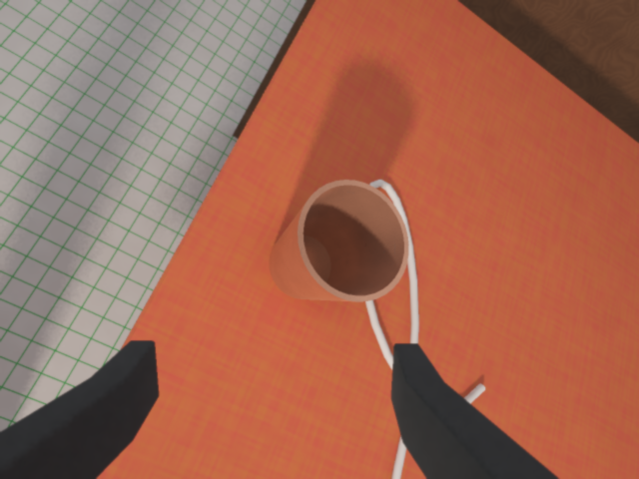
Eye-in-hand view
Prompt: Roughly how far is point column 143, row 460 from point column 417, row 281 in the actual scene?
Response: 213 mm

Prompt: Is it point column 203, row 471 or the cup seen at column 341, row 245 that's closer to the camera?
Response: point column 203, row 471

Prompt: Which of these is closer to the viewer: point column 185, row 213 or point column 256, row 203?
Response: point column 256, row 203

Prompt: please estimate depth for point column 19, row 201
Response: 957 mm

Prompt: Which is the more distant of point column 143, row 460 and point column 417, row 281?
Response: point column 417, row 281

